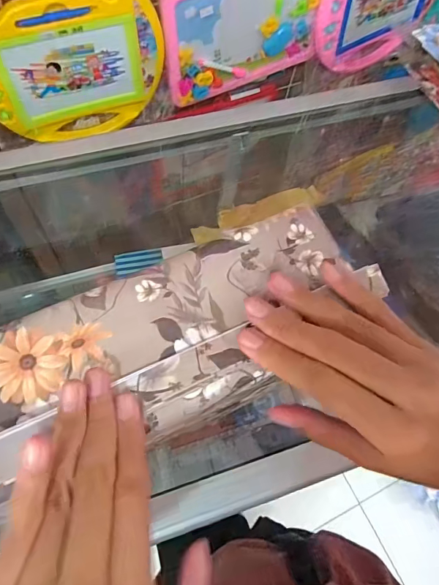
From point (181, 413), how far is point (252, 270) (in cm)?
8.3

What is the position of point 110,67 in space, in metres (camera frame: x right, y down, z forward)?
(-0.167, -0.343, 0.600)

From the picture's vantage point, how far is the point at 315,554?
43.7cm

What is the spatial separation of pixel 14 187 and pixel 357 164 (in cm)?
90.7

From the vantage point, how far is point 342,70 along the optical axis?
0.799 metres

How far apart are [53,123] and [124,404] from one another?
24.65 inches

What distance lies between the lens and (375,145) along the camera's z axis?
1.097 m

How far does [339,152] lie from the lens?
3.607 feet

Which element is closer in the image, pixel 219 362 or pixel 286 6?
pixel 219 362

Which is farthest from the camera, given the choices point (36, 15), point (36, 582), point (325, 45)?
point (325, 45)

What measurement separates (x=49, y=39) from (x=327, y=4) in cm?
46.0

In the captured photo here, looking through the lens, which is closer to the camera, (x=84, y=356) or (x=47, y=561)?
(x=47, y=561)

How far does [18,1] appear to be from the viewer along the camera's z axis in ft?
1.597

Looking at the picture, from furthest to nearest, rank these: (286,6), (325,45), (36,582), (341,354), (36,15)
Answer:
(325,45)
(286,6)
(36,15)
(341,354)
(36,582)

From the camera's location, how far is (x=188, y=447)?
1.439 feet

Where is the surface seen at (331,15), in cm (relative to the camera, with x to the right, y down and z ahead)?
(19.1, -47.4, 69.0)

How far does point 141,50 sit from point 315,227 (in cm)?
51.2

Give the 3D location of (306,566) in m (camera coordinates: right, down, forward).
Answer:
(0.083, 0.265, 0.416)

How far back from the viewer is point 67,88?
0.604 metres

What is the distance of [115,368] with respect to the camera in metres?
0.198

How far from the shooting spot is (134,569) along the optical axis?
0.152 m

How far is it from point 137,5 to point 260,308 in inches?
21.03

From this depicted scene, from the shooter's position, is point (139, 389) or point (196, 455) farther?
point (196, 455)
